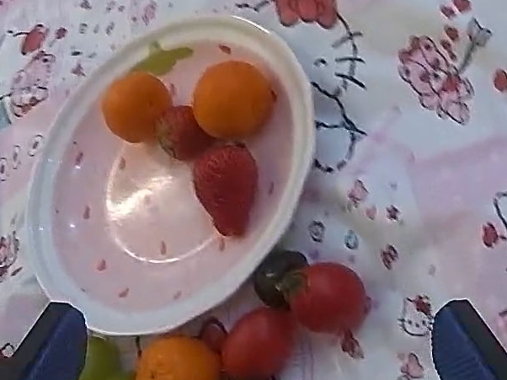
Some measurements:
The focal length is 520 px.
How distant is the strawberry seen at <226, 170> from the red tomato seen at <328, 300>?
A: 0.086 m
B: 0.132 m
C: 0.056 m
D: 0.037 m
A
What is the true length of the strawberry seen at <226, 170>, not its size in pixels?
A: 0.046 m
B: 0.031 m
A
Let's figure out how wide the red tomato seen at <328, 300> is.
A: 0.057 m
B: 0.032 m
B
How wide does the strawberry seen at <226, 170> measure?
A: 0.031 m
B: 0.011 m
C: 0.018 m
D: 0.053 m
A
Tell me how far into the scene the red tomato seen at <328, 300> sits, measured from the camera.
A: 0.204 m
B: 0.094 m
A
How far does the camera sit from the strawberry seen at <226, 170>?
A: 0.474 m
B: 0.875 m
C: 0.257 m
C
